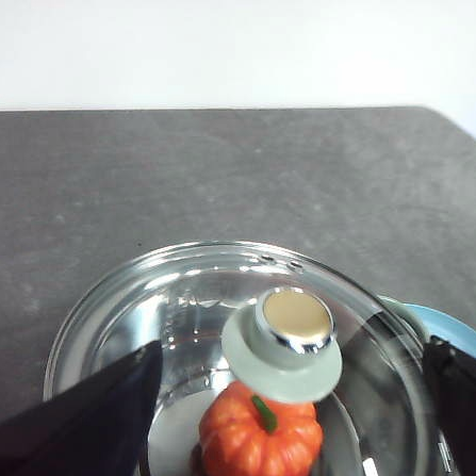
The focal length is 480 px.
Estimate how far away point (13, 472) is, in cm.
7.1
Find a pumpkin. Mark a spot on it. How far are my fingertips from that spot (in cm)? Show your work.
Where the fingertips would meet: pixel (294, 353), depth ~ 13.3 cm
Pumpkin: pixel (261, 444), depth ~ 30.1 cm
Forward = object depth - fingertip depth = 30.1 - 13.3 = 16.8 cm
Right of the fingertips ~ -2.0 cm
Down from the fingertips ~ 9.0 cm
Total distance = sqrt(forward**2 + right**2 + down**2) = sqrt(16.8**2 + (-2.0)**2 + 9.0**2) = 19.2 cm
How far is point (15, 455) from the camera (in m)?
0.07
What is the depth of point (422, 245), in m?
0.70
